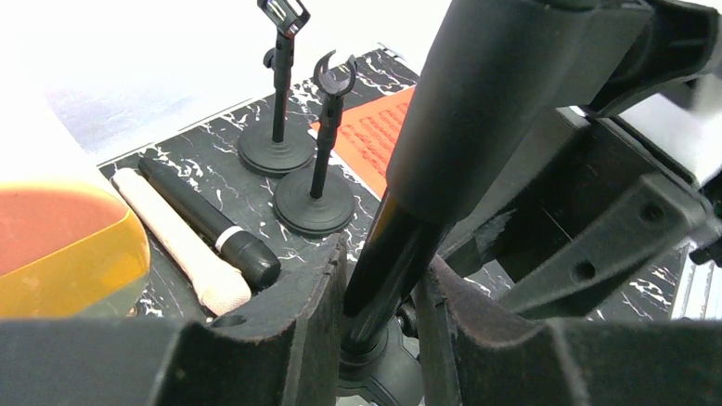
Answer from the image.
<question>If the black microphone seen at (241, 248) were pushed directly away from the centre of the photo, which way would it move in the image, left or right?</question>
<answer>left</answer>
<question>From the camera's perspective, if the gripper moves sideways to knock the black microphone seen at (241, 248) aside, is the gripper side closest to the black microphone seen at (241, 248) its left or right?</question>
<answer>left</answer>
